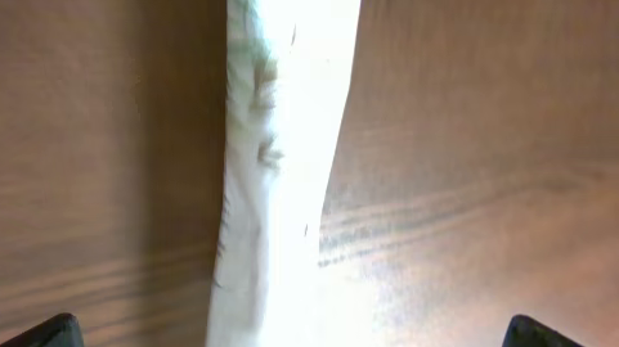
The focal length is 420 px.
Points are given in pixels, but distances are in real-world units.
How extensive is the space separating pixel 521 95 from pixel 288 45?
0.172m

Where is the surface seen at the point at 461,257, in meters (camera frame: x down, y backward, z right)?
(0.054, -0.268, 0.096)

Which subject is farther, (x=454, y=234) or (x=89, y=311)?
(x=454, y=234)

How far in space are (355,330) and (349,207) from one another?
7.8 cm

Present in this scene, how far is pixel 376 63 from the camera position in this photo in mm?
188

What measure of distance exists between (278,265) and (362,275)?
79 mm

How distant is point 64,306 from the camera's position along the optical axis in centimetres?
14.4

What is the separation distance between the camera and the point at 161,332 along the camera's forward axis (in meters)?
0.168

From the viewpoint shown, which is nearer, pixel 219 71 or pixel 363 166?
pixel 219 71

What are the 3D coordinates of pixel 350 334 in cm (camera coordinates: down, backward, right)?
(9.1, -23.3, 2.3)

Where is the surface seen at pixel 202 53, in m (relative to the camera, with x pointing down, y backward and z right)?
(-0.042, -0.146, -0.038)

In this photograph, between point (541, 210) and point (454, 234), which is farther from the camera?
point (541, 210)

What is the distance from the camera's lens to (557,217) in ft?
1.055

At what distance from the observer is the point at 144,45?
0.444 feet

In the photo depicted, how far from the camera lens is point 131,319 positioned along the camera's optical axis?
15.9 cm

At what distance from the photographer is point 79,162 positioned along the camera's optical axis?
134 mm

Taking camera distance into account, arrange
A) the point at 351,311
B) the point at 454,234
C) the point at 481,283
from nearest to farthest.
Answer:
the point at 351,311 < the point at 454,234 < the point at 481,283

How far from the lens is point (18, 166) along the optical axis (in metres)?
0.125

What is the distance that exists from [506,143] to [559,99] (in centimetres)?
5.3

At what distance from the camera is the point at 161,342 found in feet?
0.555

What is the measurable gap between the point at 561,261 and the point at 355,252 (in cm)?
22.6

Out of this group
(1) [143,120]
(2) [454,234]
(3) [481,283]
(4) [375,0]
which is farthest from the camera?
(3) [481,283]

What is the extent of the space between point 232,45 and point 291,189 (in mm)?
55
